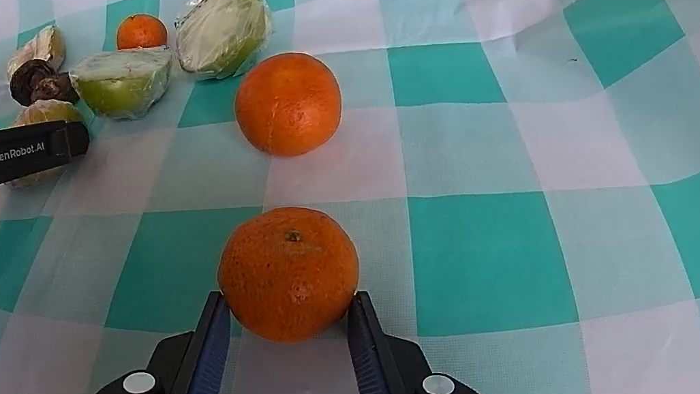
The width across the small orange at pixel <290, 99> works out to 4.4 centimeters.
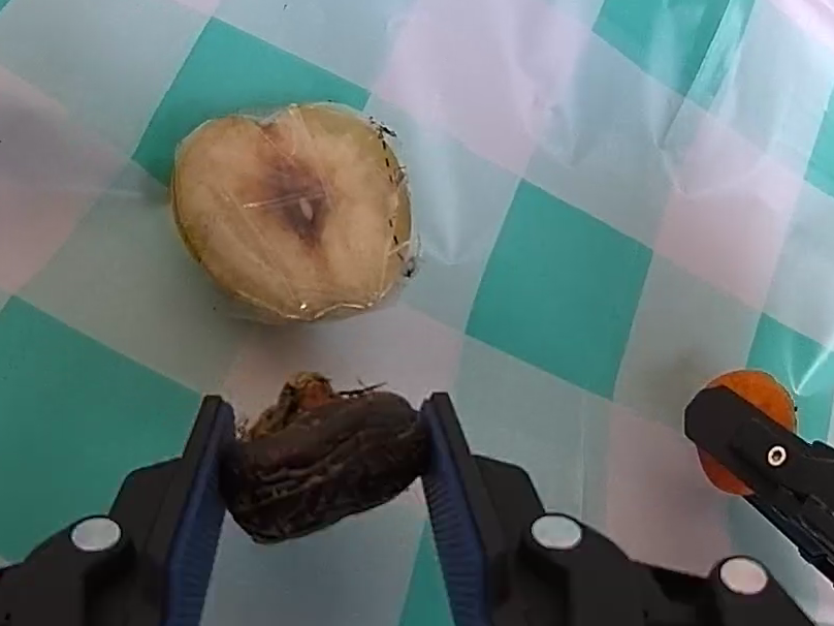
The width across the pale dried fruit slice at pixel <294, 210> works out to 6.0 centimeters.
